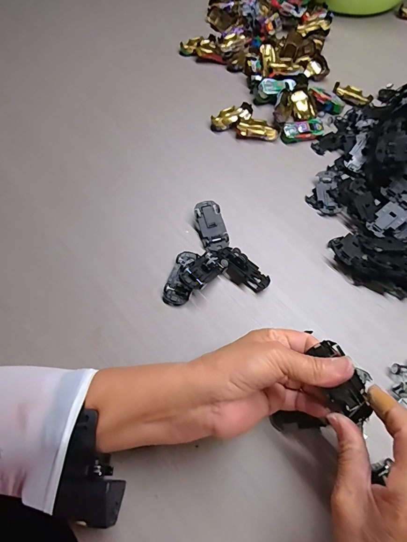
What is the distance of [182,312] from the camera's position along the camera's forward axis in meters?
0.361

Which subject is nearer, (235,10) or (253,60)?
(253,60)

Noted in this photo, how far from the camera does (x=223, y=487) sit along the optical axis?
289 mm

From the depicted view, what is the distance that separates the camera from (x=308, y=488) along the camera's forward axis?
28.2 cm

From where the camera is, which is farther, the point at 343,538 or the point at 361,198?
the point at 361,198

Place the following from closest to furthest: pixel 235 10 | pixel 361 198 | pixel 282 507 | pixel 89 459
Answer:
pixel 89 459 < pixel 282 507 < pixel 361 198 < pixel 235 10

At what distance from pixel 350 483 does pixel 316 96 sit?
519 millimetres

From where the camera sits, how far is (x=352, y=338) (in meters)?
0.351

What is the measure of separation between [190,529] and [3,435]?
167mm

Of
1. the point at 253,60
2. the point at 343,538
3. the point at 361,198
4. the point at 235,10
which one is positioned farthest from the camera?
the point at 235,10

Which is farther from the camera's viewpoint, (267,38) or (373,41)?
(373,41)

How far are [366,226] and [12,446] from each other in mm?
417

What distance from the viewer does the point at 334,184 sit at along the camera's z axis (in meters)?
0.439

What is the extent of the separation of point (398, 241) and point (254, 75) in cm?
33.7

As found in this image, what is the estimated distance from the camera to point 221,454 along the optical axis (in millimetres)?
299

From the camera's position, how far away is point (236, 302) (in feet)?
1.200

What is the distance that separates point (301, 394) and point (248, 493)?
3.78 inches

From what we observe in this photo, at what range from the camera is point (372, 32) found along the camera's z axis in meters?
0.657

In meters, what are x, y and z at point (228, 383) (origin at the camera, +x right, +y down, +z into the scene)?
(0.018, 0.081, 0.241)

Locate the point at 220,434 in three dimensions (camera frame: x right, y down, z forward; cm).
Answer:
(1.3, 12.2, 24.9)

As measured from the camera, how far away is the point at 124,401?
0.245 meters

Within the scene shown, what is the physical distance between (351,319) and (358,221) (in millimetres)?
127

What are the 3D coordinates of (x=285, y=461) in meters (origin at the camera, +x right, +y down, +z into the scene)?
(0.072, 0.168, 0.294)
